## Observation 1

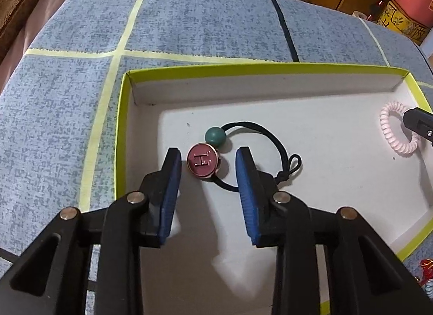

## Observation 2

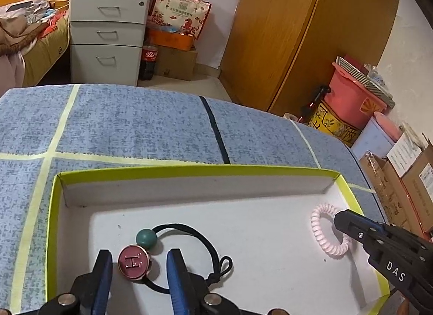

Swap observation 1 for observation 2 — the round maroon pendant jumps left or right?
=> left
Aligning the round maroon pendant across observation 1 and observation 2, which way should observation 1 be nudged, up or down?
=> down
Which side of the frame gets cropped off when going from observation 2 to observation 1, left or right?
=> right
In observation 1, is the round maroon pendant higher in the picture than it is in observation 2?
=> yes
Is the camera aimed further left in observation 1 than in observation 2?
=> yes
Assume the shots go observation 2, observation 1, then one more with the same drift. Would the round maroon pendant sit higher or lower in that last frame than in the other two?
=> higher
